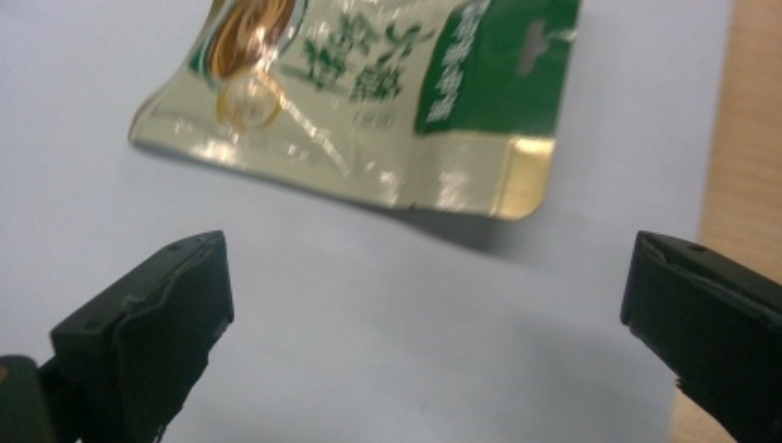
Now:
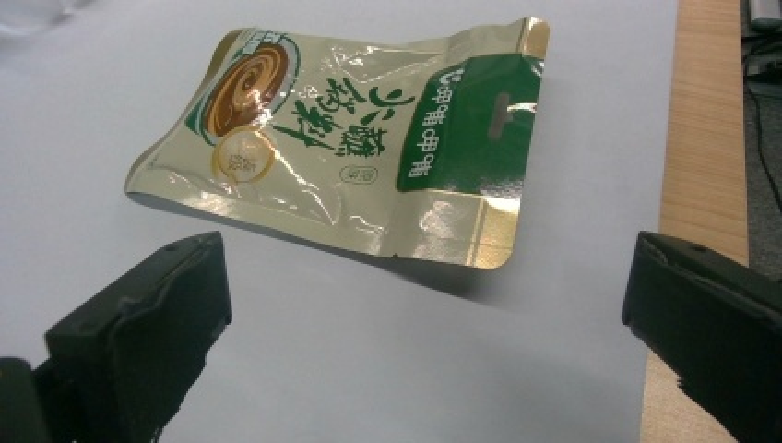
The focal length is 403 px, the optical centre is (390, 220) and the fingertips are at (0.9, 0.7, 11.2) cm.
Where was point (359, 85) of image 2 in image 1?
[375, 19]
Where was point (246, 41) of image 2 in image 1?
out of view
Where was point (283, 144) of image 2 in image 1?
[292, 87]
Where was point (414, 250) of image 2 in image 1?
[433, 200]
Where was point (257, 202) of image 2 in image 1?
[265, 149]
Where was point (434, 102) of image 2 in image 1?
[456, 37]
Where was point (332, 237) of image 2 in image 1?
[345, 188]
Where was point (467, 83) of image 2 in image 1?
[494, 14]
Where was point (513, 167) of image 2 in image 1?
[545, 105]
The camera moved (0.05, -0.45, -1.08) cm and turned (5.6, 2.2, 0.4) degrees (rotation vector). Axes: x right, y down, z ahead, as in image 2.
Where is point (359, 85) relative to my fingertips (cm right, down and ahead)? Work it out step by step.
Match in image 1: (375, 19)
Lens distortion: small, but the parallax is too slight for a reliable depth
Estimated depth ≈ 19.8 cm
Right of the camera = (x - centre x) * depth / focal length = (359 - 390) * 19.8 / 403 = -1.5 cm
Down from the camera = (y - centre y) * depth / focal length = (85 - 220) * 19.8 / 403 = -6.6 cm
Offset = (right, down, depth) - fingertips = (-1.5, -6.6, 19.8) - (0.9, 0.7, 11.2) = (-2.4, -7.3, 8.6) cm
Between the fingers? no
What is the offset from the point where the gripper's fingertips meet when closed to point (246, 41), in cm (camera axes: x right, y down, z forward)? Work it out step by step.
Match in image 1: out of view, so can't triangulate
Estimated depth ≈ 21.4 cm
Right of the camera = (x - centre x) * depth / focal length = (246 - 390) * 21.4 / 403 = -7.6 cm
Down from the camera = (y - centre y) * depth / focal length = (41 - 220) * 21.4 / 403 = -9.5 cm
Offset = (right, down, depth) - fingertips = (-7.6, -9.5, 21.4) - (0.9, 0.7, 11.2) = (-8.5, -10.2, 10.2) cm
Between the fingers? no
